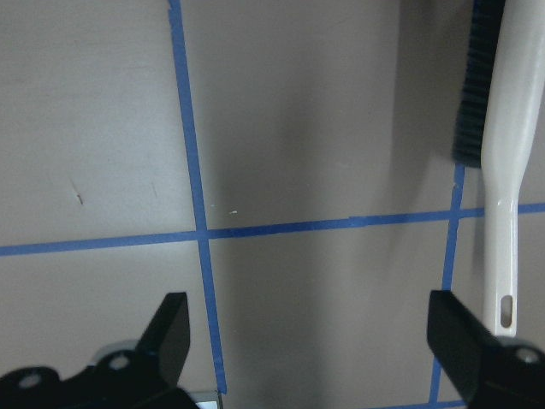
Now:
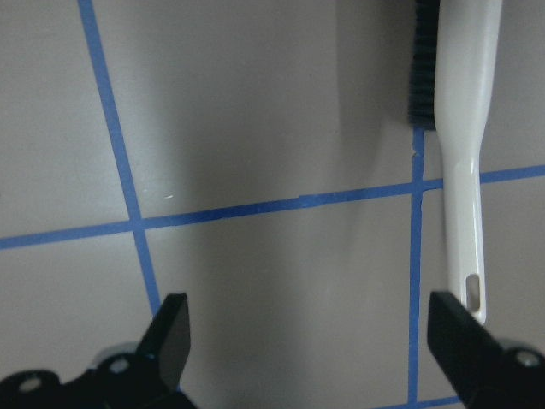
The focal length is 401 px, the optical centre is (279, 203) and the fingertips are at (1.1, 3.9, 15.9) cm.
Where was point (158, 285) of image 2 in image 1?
[215, 289]
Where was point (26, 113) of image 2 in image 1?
[113, 133]
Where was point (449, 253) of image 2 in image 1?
[486, 276]
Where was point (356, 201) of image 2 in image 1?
[399, 224]
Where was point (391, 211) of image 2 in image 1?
[429, 234]
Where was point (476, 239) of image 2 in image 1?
[512, 265]
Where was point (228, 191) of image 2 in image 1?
[286, 209]
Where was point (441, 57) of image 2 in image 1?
[492, 107]
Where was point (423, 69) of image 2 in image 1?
[472, 115]
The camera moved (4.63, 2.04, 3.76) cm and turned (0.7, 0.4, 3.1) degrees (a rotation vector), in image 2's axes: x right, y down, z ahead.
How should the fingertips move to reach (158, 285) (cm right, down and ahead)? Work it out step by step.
Same point in image 1: (215, 289)
Lens distortion: small
Without the rotation = (215, 289) rotated by (-0.7, -0.4, -3.1) degrees = (217, 298)
Parallax in x = 217 − 158 = 59 px
Pixels from centre = 217 − 279 = -62 px
Depth = (focal length × move right − pixels from centre × move ahead) / parallax = (401 × 4.63 − (-62) × 3.76) / 59 = (1856.63 − (-233.12)) / 59 = 2089.75 / 59 = 35.4 cm
Right of the camera = (x − centre x) × depth / focal length = (158 − 279) × 35.4 / 401 = -10.7 cm
Down from the camera = (y − centre y) × depth / focal length = (285 − 203) × 35.4 / 401 = 7.2 cm
Offset = (right, down, depth) − fingertips = (-10.7, 7.2, 35.4) − (1.1, 3.9, 15.9) = (-11.8, 3.3, 19.5) cm
Between the fingers? no
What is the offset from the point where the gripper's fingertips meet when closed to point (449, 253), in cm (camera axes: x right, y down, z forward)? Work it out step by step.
Same point in image 1: (486, 276)
Lens distortion: small
Without the rotation = (486, 276) rotated by (-0.7, -0.4, -3.1) degrees = (487, 270)
Parallax in x = 487 − 449 = 38 px
Pixels from centre = 487 − 279 = 208 px
Depth = (focal length × move right − pixels from centre × move ahead) / parallax = (401 × 4.63 − 208 × 3.76) / 38 = (1856.63 − 782.08) / 38 = 1074.55 / 38 = 28.3 cm
Right of the camera = (x − centre x) × depth / focal length = (449 − 279) × 28.3 / 401 = 12.0 cm
Down from the camera = (y − centre y) × depth / focal length = (253 − 203) × 28.3 / 401 = 3.5 cm
Offset = (right, down, depth) − fingertips = (12.0, 3.5, 28.3) − (1.1, 3.9, 15.9) = (10.9, -0.4, 12.4) cm
Between the fingers? no
